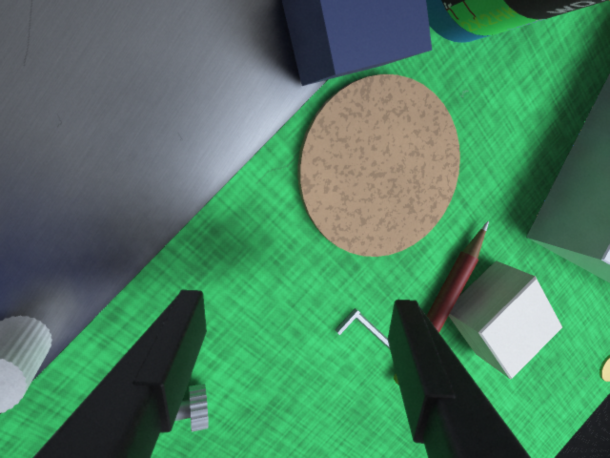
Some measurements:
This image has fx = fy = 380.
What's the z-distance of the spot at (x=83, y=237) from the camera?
0.153 meters.
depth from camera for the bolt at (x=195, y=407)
Depth: 0.167 meters.
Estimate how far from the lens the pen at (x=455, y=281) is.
That's 0.210 meters.
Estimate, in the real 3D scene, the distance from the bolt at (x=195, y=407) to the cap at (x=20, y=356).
The distance is about 0.071 meters.
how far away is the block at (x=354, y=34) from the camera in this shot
I'd say 0.131 meters.
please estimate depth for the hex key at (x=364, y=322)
It's 0.203 meters away.
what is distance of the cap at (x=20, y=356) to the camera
0.133 meters from the camera.
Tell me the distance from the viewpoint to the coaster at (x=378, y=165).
The camera is 0.183 meters from the coaster at (x=378, y=165).
